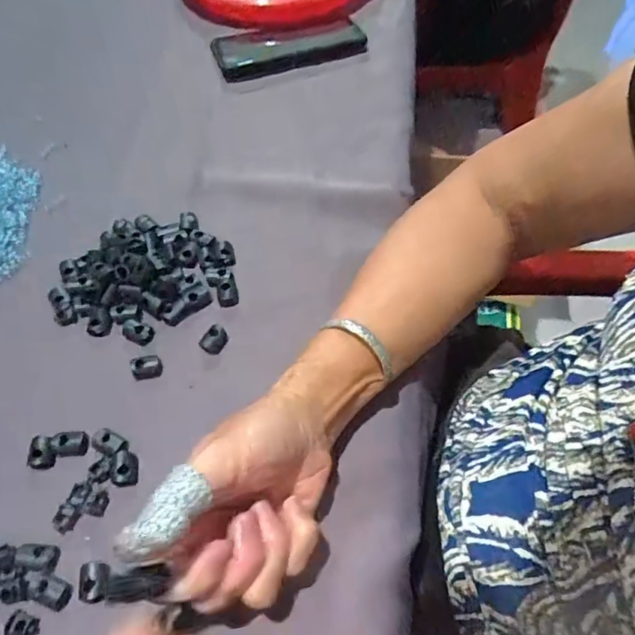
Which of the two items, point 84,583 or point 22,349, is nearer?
point 84,583

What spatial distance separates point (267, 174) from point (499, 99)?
79.0cm

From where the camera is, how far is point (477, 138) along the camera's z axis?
116.1 centimetres

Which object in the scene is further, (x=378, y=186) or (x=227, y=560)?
(x=378, y=186)

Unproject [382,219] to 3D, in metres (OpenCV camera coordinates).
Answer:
(0.054, -0.081, 0.441)

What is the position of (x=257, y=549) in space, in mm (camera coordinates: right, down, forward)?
(-29, 112, 244)

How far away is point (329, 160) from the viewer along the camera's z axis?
1.550 feet

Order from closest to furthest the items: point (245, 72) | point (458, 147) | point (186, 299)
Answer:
point (186, 299) < point (245, 72) < point (458, 147)

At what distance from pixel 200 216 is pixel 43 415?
1.084 feet

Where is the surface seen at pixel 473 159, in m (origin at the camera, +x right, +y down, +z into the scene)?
(0.107, -0.108, 0.365)

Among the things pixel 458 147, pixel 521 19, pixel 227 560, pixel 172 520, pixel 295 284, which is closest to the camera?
pixel 172 520

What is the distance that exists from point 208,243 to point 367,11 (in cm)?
40.1

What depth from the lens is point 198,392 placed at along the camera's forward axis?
2.049 ft

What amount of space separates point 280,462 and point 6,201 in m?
0.36

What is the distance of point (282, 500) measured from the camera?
10.88 inches

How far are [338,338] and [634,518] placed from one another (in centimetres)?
17.0

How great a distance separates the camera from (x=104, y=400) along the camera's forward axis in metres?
0.60

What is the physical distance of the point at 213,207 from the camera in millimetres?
434

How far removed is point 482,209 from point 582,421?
0.477ft

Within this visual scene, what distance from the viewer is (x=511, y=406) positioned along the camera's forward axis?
33.2 centimetres

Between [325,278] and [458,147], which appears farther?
[458,147]

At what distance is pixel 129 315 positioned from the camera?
38.7 cm

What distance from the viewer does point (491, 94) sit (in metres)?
1.05
